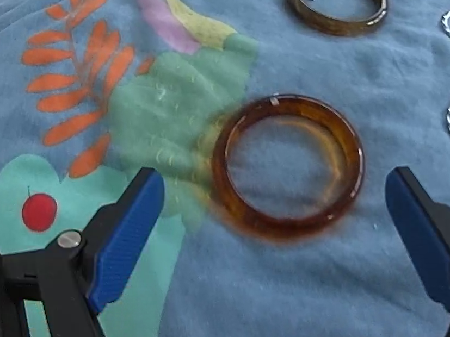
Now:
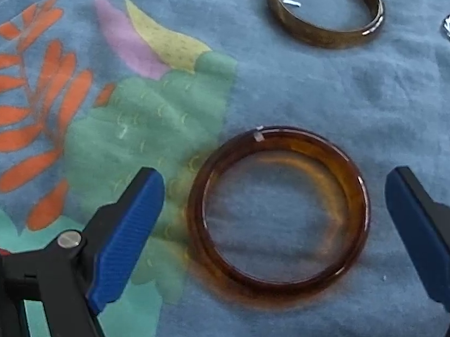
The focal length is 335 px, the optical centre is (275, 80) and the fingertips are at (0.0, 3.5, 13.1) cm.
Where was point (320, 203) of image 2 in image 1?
[322, 159]
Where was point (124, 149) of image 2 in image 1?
[161, 109]
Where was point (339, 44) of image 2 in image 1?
[345, 31]
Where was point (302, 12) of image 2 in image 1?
[315, 4]
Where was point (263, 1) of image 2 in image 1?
out of view
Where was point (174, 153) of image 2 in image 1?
[203, 113]
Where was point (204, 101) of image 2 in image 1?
[230, 72]
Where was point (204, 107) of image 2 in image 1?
[230, 77]
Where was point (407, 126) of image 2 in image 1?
[401, 101]
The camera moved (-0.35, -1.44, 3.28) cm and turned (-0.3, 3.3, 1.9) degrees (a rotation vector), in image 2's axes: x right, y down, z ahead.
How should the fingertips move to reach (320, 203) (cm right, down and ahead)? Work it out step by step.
In image 1: (322, 159)
Lens distortion: too large to triangulate
Depth ~ 13.5 cm
Right of the camera ~ 1.9 cm
Down from the camera ~ 5.3 cm
Offset = (right, down, depth) - fingertips = (1.9, 5.3, 13.5) - (0.0, 3.5, 13.1) = (1.9, 1.8, 0.4) cm
Between the fingers? no
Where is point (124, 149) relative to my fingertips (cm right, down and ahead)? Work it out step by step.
In image 1: (161, 109)
Lens distortion: too large to triangulate
Depth ~ 13.8 cm
Right of the camera ~ -6.8 cm
Down from the camera ~ 3.1 cm
Offset = (right, down, depth) - fingertips = (-6.8, 3.1, 13.8) - (0.0, 3.5, 13.1) = (-6.8, -0.4, 0.7) cm
Between the fingers? no
